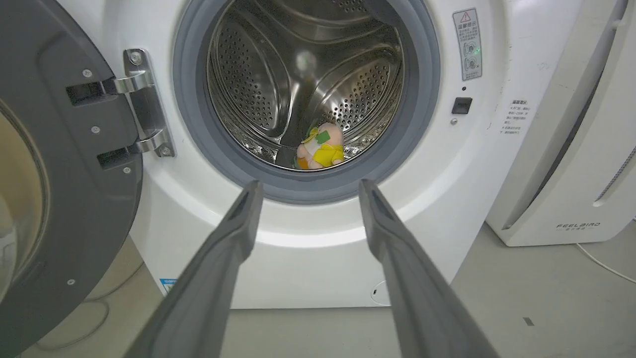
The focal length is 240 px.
Of point (x=122, y=23) and point (x=516, y=135), the one sitting further away is point (x=516, y=135).
In this image, the depth of point (x=77, y=74) is roughly 22.9 centimeters.
The camera is separated from point (x=554, y=163) by 58.9 centimeters.
The camera sees point (x=305, y=250) at a depth of 44.1 centimeters.
A string stretched from point (x=122, y=23) to point (x=583, y=88) would measure 83.4 centimeters.
A string stretched from point (x=516, y=135) to point (x=77, y=74) would measure 52.6 centimeters.
The depth of point (x=583, y=88) minus the depth of point (x=61, y=150) comes out to 25.4 centimeters.
